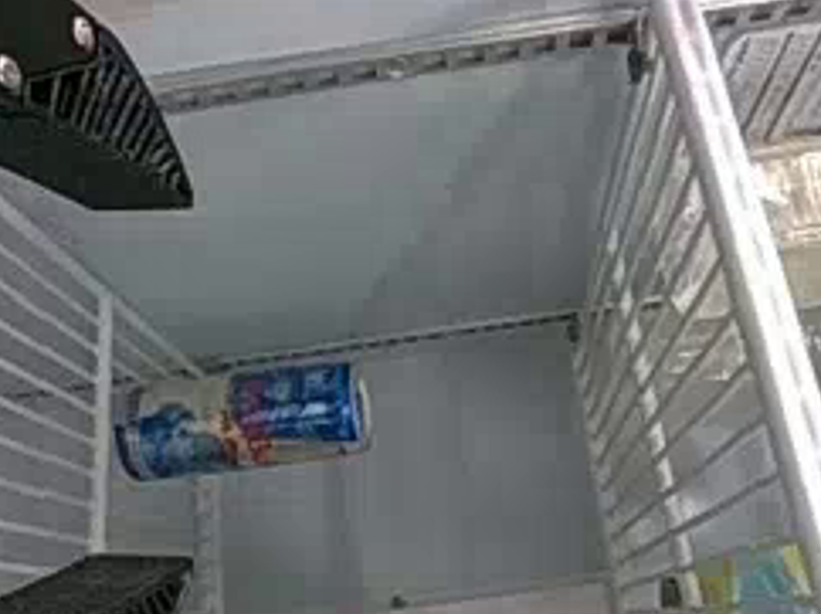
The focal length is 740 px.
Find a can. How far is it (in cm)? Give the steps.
Position in the image: (218, 422)
Edges: (115, 436), (365, 406)
Apparent size = √((365 - 115)² + (436 - 406)²) = 252 px
Actual size ≈ 13.4 cm
Distance = focal length × actual size / apparent size = 740 × 13.4 / 252 = 39.3 cm
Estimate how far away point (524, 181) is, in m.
0.375
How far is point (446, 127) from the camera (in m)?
0.325
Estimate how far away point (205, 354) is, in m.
0.534
